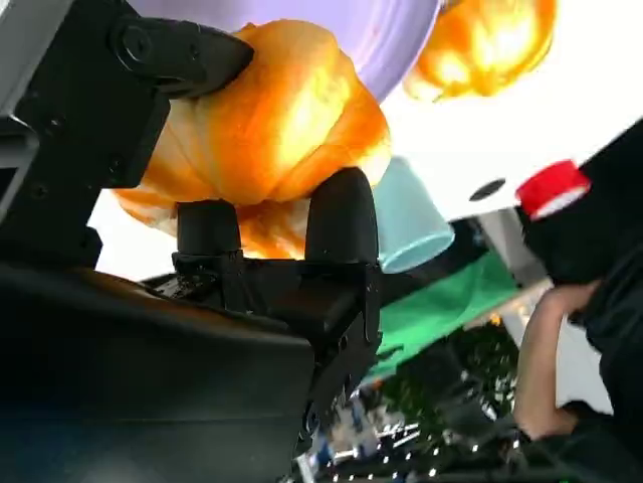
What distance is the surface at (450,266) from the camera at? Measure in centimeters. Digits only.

99.6

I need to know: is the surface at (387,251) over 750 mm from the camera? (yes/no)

no

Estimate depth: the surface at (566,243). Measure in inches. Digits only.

29.0

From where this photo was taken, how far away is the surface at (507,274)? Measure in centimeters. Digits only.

105.2

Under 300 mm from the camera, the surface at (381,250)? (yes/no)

no

